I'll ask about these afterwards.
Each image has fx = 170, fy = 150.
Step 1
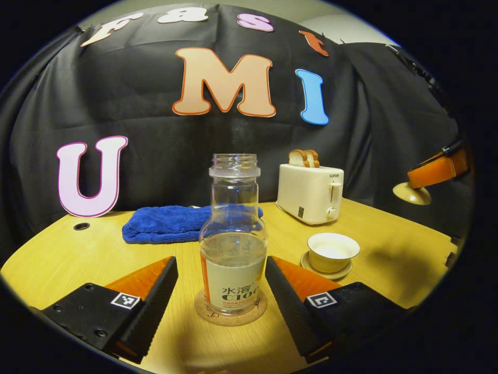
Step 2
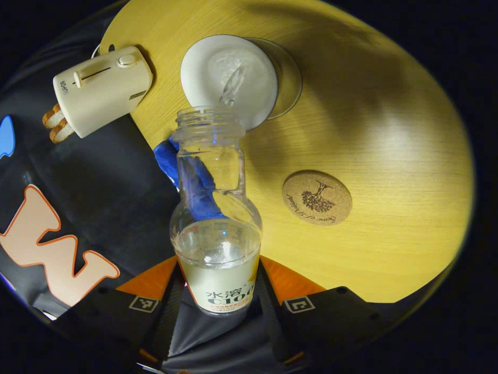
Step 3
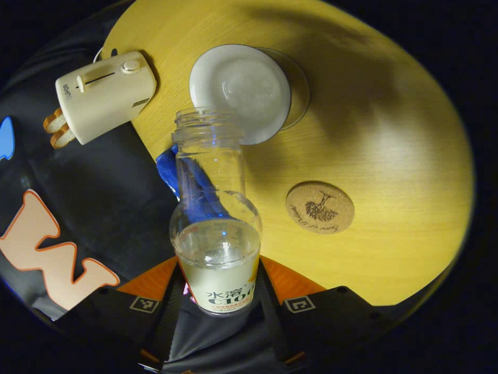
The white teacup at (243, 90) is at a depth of 11.5 centimeters.
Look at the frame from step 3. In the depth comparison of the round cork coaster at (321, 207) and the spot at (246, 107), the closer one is the spot at (246, 107).
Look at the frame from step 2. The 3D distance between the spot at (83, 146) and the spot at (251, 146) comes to 42.1 centimeters.
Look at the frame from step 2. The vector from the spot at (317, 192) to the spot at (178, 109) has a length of 24.5 centimeters.
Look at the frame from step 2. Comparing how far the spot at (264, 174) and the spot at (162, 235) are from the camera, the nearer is the spot at (264, 174).
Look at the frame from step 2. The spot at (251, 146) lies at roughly 20.2 centimeters from the camera.
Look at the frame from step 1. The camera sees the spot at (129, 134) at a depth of 38.6 centimeters.
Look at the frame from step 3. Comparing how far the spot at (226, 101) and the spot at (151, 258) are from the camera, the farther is the spot at (151, 258).
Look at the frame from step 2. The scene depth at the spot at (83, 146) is 25.9 centimeters.
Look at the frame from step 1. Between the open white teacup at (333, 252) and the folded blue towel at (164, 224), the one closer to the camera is the open white teacup.
